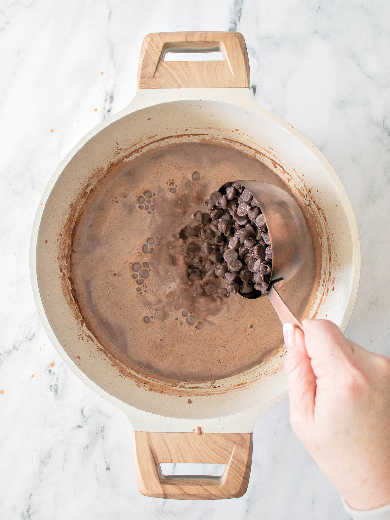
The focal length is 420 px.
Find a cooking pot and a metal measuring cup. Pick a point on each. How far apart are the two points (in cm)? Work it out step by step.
Cooking pot: pixel (174, 123), depth ≈ 32.6 cm
Metal measuring cup: pixel (280, 240), depth ≈ 29.5 cm
Difference across the image ≈ 12.2 cm
Depth difference = 32.6 - 29.5 = 3.1 cm
Total distance = √(difference across the image² + depth difference²) = √(12.2² + 3.1²) = 12.6 cm
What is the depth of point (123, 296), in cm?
34.8
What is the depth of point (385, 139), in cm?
34.9
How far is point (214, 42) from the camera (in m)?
0.285
